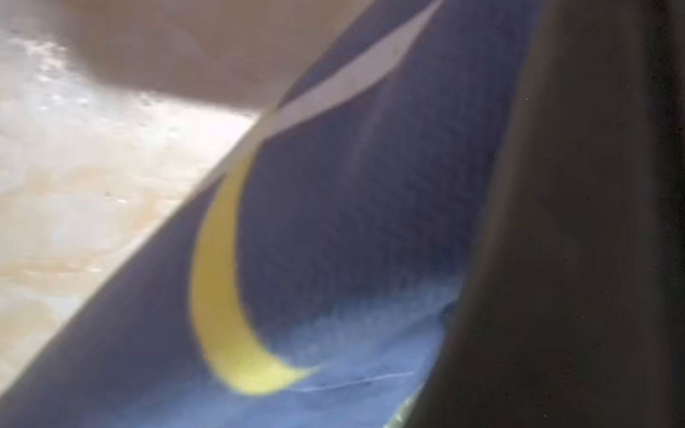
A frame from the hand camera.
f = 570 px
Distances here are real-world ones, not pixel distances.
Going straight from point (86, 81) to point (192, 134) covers 0.04 m.
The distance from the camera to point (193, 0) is 0.21 m.
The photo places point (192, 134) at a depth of 0.21 m.
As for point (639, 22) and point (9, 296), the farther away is point (9, 296).
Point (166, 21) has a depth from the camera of 0.20 m.
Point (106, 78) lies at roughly 0.20 m from the camera.
